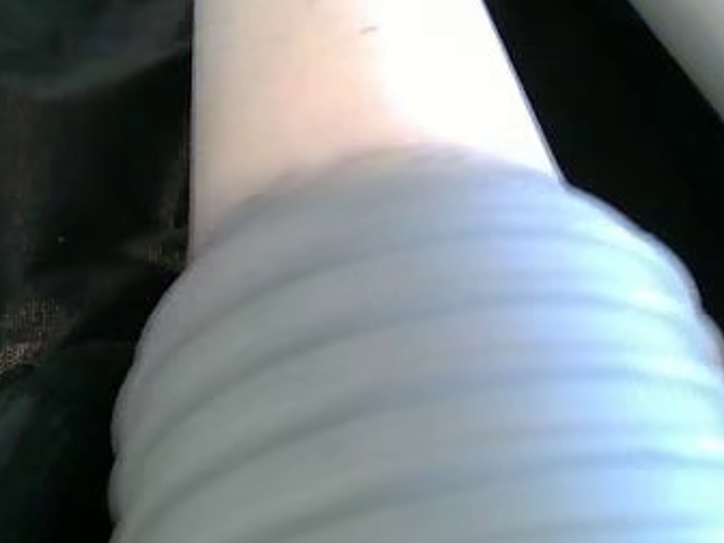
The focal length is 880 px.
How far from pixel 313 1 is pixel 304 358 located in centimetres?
4.8

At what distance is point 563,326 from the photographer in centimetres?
5.8

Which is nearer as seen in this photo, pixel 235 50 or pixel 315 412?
pixel 315 412

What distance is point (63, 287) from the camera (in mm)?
100

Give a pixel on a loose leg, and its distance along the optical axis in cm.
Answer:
(395,425), 5.4 cm

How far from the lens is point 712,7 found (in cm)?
11.2

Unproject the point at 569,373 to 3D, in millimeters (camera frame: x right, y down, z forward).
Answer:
(13, 7, 56)

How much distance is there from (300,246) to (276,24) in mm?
36

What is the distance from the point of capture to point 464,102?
0.081 meters

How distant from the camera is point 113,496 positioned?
67 millimetres

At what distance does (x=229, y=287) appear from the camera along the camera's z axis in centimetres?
6.4

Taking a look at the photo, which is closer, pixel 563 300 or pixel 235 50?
pixel 563 300

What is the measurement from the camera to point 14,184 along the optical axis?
0.106m

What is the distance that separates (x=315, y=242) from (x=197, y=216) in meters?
0.024

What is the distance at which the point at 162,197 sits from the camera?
0.113m

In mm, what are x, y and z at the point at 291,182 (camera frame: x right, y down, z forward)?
(-6, -8, 74)

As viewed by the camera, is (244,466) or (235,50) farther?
(235,50)
